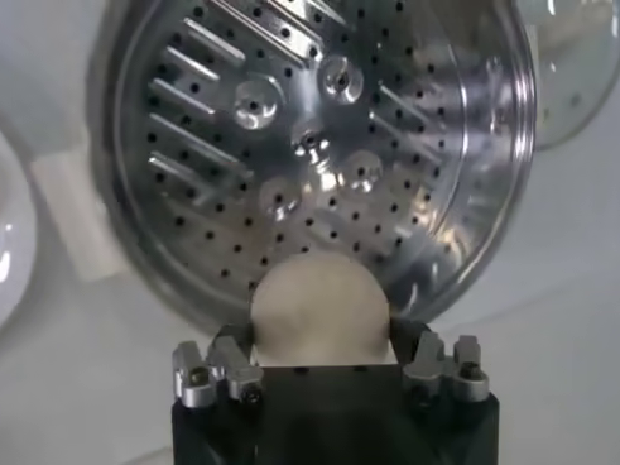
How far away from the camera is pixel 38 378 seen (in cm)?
45.2

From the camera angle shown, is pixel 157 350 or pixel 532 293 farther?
pixel 532 293

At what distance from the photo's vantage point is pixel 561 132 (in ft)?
1.840

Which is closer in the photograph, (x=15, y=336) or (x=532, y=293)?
(x=15, y=336)

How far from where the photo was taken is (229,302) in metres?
0.285

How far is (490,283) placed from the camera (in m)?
0.572

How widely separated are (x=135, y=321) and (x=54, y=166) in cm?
26.7

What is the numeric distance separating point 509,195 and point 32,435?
0.544 metres

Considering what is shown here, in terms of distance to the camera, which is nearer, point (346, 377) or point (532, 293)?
point (346, 377)

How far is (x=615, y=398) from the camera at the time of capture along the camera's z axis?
0.618 m

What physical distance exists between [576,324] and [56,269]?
0.712 m

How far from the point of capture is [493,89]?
1.032 feet

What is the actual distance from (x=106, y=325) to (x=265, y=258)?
0.241m

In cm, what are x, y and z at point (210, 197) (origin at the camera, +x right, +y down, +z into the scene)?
(-7.5, -2.6, 31.7)

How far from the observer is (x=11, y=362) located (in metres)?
0.441

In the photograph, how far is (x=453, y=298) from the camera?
0.996ft

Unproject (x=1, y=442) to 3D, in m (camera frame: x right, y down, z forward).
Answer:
(-0.338, 0.230, 0.456)

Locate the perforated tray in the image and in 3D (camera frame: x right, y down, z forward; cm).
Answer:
[310,139], at (0.0, -7.2, 32.7)
